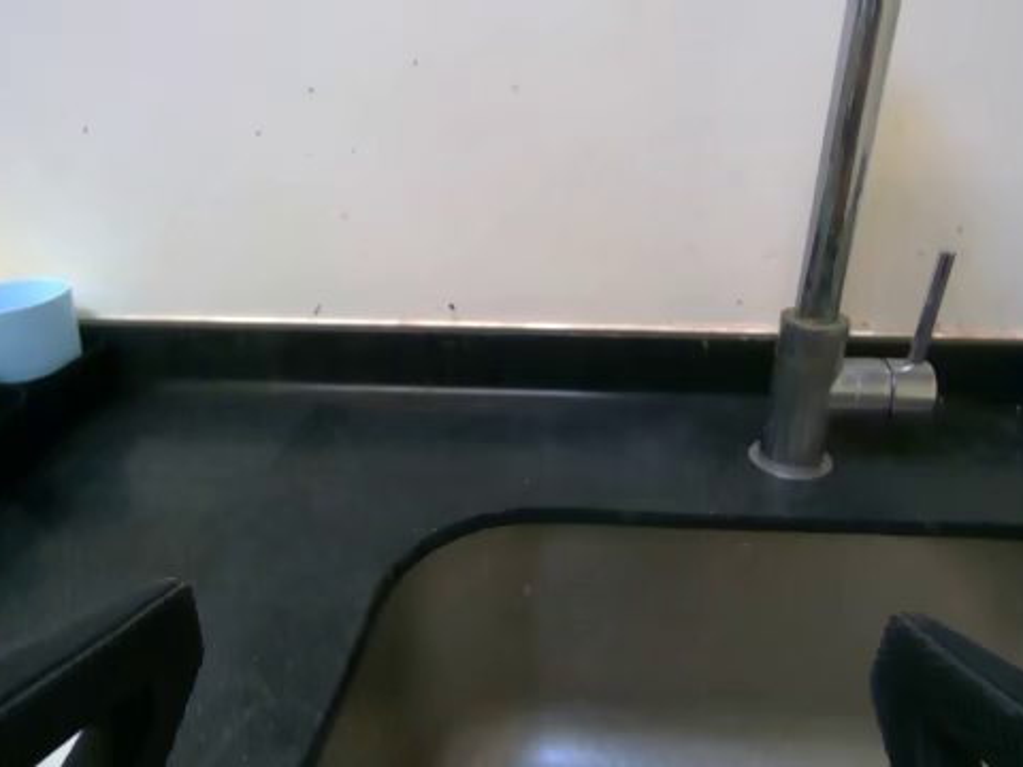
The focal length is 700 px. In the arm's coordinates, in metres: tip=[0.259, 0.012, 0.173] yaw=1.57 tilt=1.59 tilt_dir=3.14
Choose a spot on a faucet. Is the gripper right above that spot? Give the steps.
Faucet: pixel (838, 235)
Spot straight below the gripper: below the image
Offset right in the image ≈ 0.164 m
Offset up in the image ≈ 0.323 m
Image right, in the arm's axes = (cos(yaw), sin(yaw)) = (cos(1.57), sin(1.57)) = (0.001, 1.000)
Image up, in the arm's axes = (-sin(yaw), cos(yaw)) = (-1.000, 0.001)
Move = offset right · image right + offset up · image up = 0.164 · (0.001, 1.000) + 0.323 · (-1.000, 0.001) = (-0.323, 0.164) m
Target = tip + move = (0.259, 0.012) + (-0.323, 0.164) = (-0.064, 0.176) m
Distance to move = √((-0.323)² + 0.164²) = 0.362 m
Lined up (within 0.02 m)? 0.362 ≥ 0.02, so no
